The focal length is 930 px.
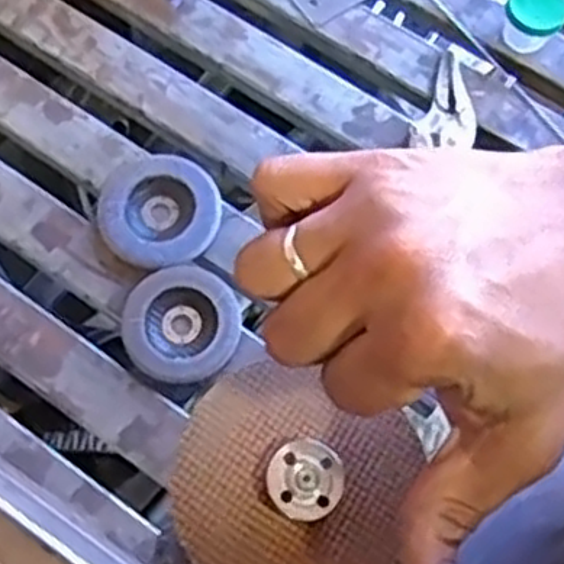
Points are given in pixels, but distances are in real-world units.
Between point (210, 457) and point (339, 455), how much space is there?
5.0cm

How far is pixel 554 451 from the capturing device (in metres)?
0.315

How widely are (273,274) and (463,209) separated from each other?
67 mm

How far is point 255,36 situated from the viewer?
79.5cm

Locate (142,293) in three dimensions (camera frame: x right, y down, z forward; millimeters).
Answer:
(-105, 8, 702)

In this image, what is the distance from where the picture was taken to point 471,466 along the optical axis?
31.5cm

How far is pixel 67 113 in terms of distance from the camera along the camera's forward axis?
0.757 meters

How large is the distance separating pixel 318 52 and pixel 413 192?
0.531 meters

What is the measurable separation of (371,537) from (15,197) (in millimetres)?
477

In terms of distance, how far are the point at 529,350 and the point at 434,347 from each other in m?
0.032

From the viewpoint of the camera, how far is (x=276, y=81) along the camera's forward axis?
0.779 m

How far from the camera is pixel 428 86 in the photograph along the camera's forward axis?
31.01 inches

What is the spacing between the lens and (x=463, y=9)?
0.808 m

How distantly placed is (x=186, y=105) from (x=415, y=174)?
479 millimetres

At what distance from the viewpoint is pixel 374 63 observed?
0.789 meters

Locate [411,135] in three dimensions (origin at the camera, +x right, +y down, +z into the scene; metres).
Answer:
(0.106, -0.121, 0.757)

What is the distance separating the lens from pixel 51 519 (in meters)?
0.649

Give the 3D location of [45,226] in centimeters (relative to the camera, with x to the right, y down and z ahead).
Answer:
(-18.6, -4.4, 72.3)
